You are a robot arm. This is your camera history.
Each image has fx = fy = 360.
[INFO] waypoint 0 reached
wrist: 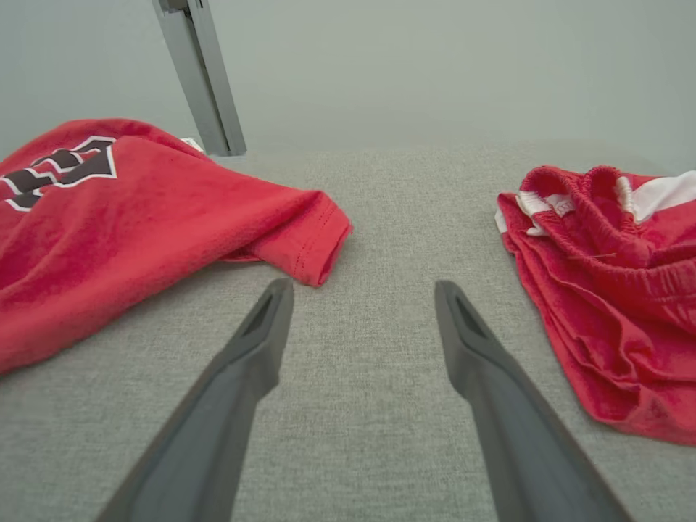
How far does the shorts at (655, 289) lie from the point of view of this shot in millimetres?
156

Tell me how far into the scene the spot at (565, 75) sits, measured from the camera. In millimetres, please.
608

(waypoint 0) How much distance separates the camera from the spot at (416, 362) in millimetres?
176

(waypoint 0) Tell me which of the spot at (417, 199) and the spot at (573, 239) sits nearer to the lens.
spot at (573, 239)

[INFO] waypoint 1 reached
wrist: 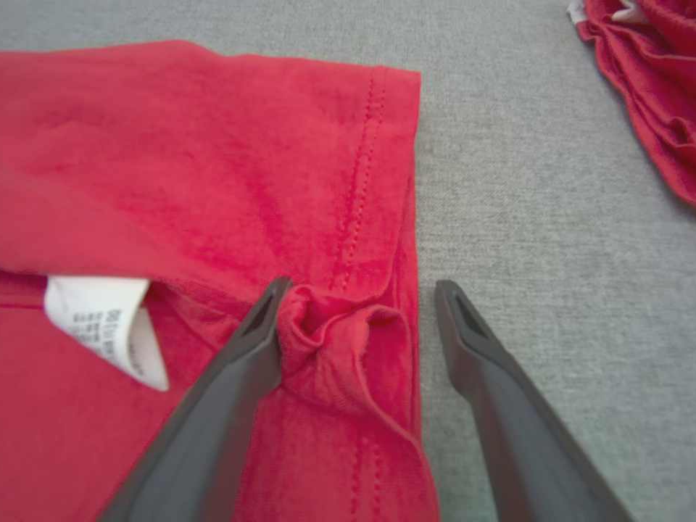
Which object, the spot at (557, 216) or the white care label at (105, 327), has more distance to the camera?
spot at (557, 216)

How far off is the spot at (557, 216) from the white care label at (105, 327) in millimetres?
131

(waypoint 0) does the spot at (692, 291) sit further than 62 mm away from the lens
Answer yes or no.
yes

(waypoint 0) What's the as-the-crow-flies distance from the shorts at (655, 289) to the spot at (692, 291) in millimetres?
13

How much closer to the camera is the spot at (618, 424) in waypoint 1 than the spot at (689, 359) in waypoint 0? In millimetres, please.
63

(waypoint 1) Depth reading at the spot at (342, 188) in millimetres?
111

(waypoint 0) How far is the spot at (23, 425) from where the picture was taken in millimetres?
162

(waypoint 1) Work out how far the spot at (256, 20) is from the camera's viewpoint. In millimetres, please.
173

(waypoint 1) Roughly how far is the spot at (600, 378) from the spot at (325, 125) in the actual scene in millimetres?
110

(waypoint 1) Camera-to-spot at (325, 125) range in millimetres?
120

